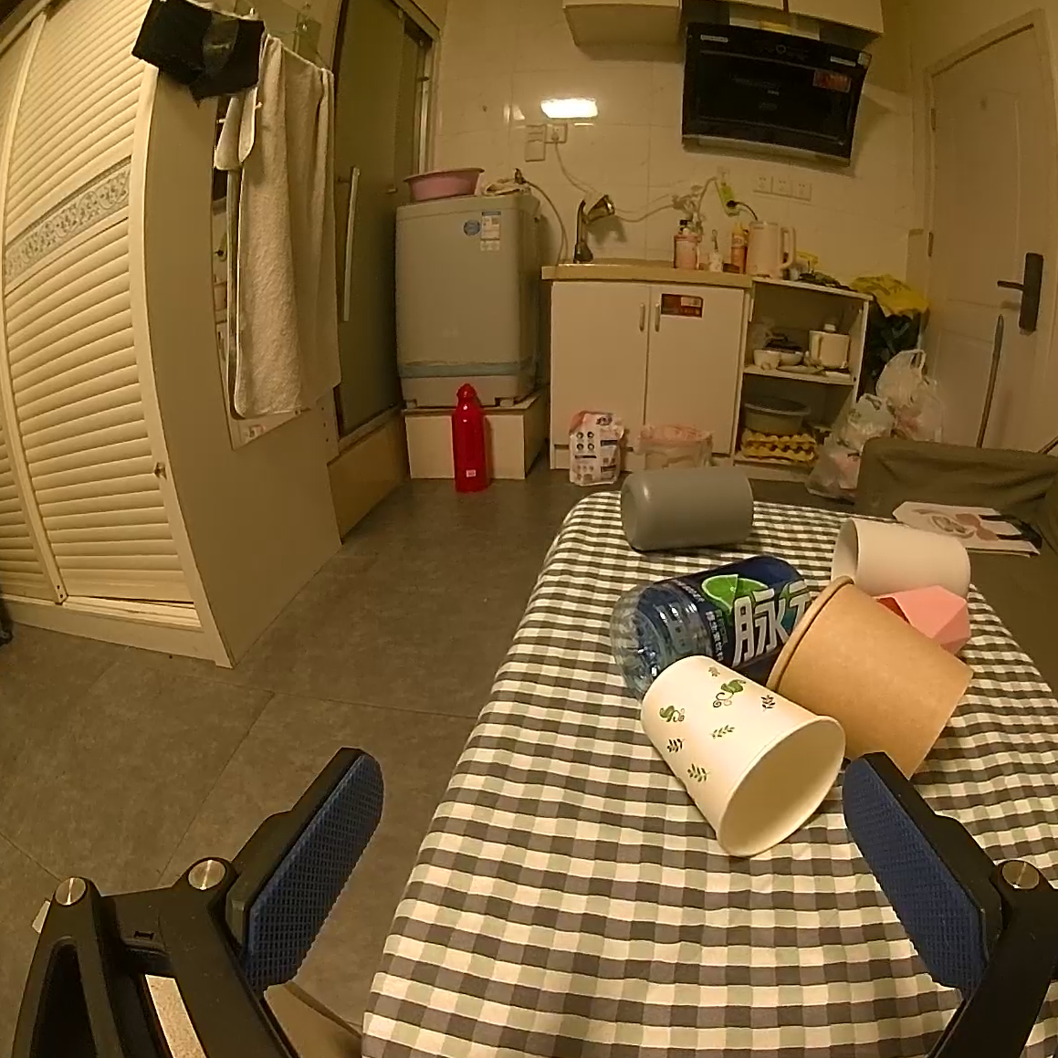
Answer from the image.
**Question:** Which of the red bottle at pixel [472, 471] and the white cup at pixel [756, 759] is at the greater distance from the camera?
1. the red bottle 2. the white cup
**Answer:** 1

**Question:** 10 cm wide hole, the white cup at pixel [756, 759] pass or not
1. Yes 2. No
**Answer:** 1

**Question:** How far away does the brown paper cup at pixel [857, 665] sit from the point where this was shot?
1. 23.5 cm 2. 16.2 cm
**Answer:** 1

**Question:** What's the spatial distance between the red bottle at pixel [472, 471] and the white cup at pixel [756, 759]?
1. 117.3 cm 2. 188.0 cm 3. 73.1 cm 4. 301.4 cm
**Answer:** 2

